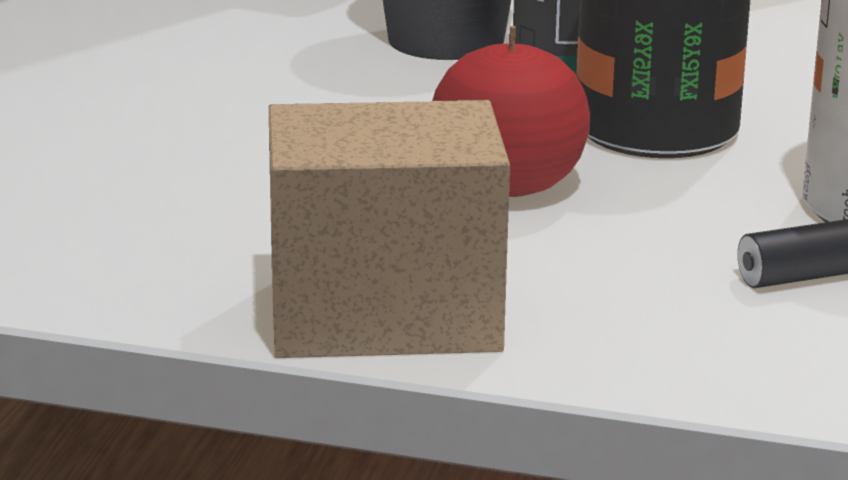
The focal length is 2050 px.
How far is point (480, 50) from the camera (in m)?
0.841
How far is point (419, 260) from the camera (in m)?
0.710
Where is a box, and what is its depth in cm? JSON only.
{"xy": [388, 228], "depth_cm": 70.3}
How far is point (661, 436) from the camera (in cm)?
68.7
